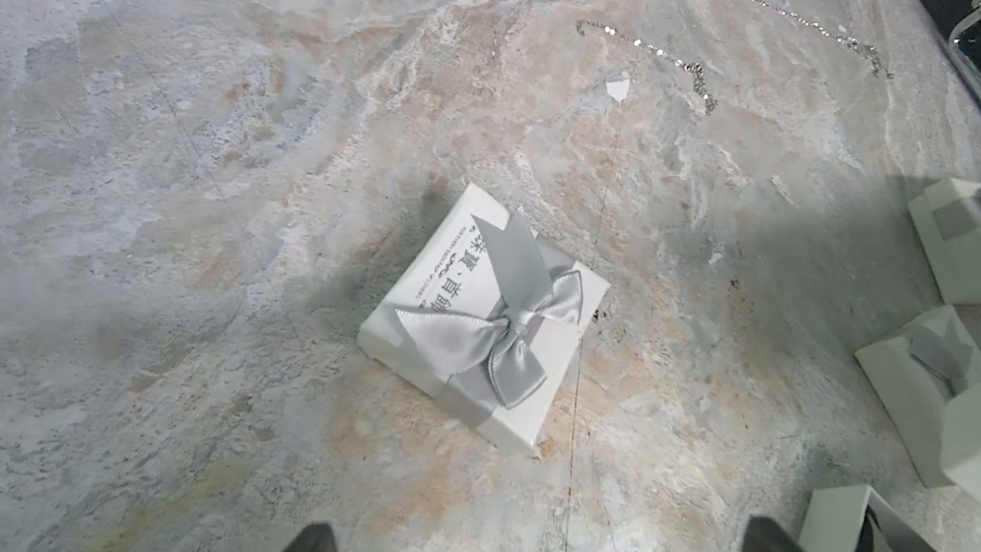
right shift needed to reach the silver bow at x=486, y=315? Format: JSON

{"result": false}

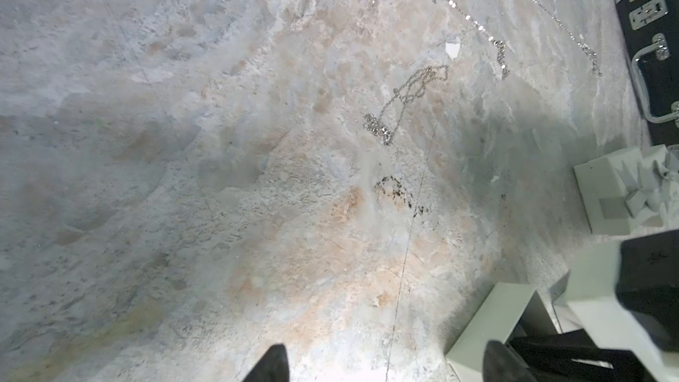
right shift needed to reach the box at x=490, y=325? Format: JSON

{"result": true}

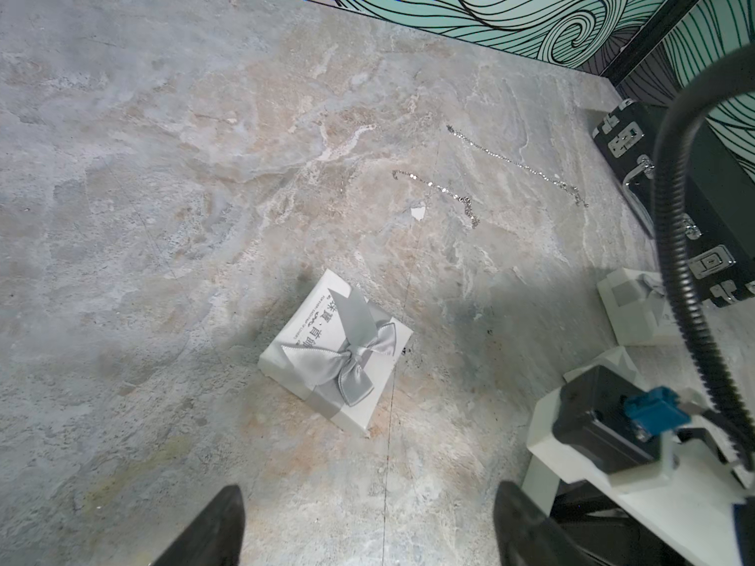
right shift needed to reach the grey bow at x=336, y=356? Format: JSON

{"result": false}

